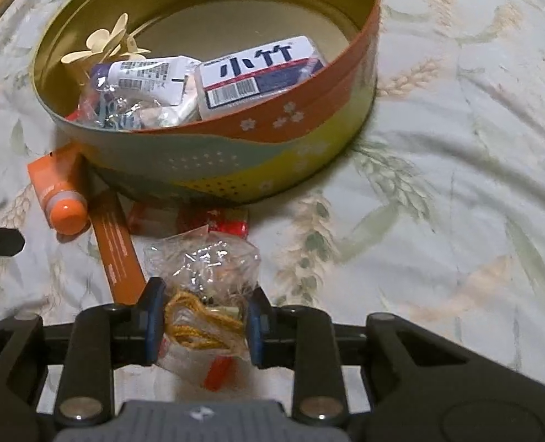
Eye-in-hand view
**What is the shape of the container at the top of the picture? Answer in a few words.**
rounded, with curved sides

**What's farther from the viewpoint: the point at (524, 6) or the point at (273, 127)? Use a full sentence.**
Of the point at (524, 6) and the point at (273, 127), the camera is farther from the point at (524, 6).

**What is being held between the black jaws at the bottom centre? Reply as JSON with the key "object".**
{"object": "clear plastic bag"}

**Find the distance between the spot @ (482, 170) and the point at (171, 173). Report lengths in inches. Use a full sentence.**
The Euclidean distance from the spot @ (482, 170) to the point at (171, 173) measures 7.8 inches.

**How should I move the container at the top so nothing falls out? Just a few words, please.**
keep it level and steady

**For this image, is the camera closer to the point at (163, 410) or not, when compared with the point at (102, 250)? Return a boolean.**
true

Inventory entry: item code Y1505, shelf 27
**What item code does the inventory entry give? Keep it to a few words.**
Y1505

**From where this photo was taken, how far away is the spot @ (482, 170)? Report lengths in inches. Use a full sentence.**
The spot @ (482, 170) lies at roughly 9.6 inches from the camera.

